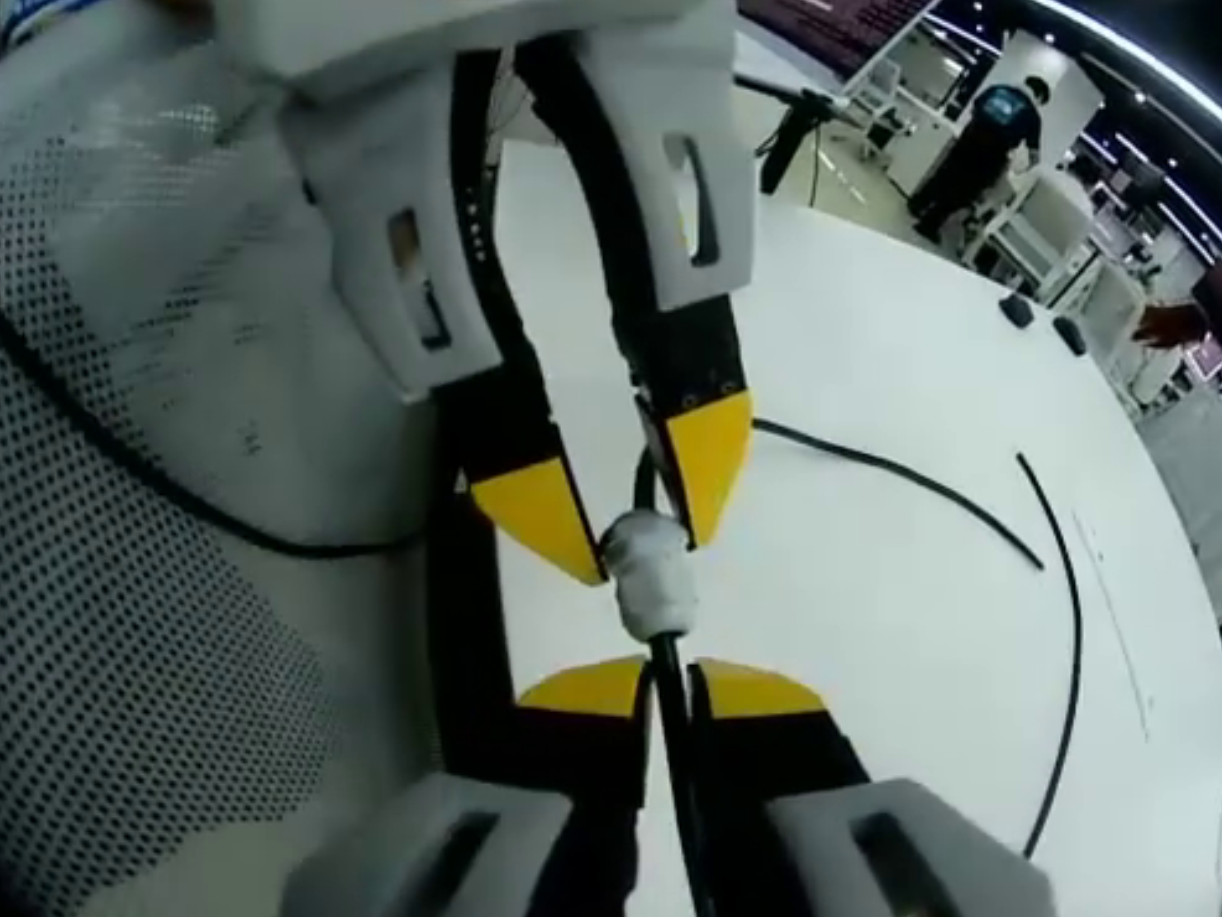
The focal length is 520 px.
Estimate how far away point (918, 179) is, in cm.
368.6
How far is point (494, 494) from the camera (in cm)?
10.5
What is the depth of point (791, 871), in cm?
4.4
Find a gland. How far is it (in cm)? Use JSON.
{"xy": [648, 556], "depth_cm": 11.9}
